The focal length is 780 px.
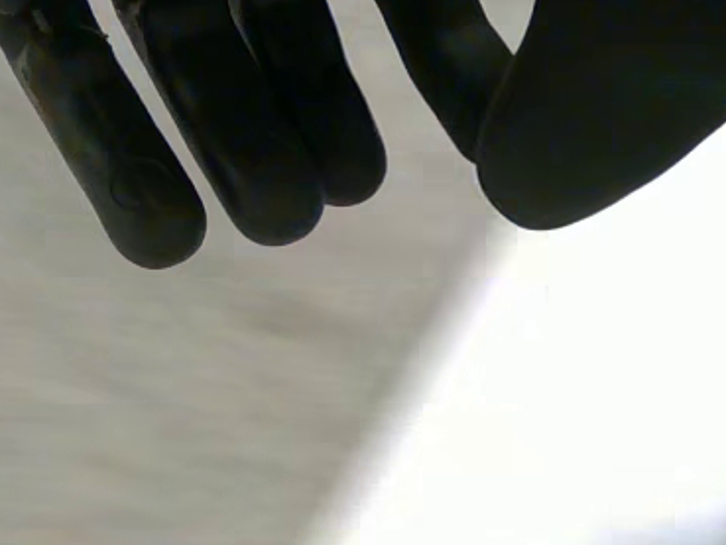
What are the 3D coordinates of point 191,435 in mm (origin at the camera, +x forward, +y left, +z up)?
(489, 108, -103)

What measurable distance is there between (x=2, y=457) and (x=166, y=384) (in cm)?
10.1

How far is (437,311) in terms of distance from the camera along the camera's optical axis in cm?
58.1

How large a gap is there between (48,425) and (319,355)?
17.8 centimetres

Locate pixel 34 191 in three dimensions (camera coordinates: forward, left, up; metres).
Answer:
(0.489, 0.209, 0.052)

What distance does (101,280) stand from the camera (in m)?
0.49

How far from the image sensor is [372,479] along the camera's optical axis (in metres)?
0.50

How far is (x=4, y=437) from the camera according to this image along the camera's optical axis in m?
0.45

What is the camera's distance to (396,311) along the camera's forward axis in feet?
1.86

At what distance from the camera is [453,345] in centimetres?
54.2

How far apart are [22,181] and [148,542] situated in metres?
0.24

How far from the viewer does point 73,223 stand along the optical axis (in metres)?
0.49

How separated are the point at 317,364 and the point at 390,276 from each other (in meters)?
0.09

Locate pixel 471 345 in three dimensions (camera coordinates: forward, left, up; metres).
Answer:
(0.512, -0.071, -0.048)

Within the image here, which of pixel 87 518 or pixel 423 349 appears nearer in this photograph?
pixel 87 518

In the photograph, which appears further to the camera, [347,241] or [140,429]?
[347,241]

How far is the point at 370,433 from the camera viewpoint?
1.756 ft

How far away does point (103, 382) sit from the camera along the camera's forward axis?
0.48 m

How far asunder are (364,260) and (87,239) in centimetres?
19.3

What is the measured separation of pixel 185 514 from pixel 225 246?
0.17m
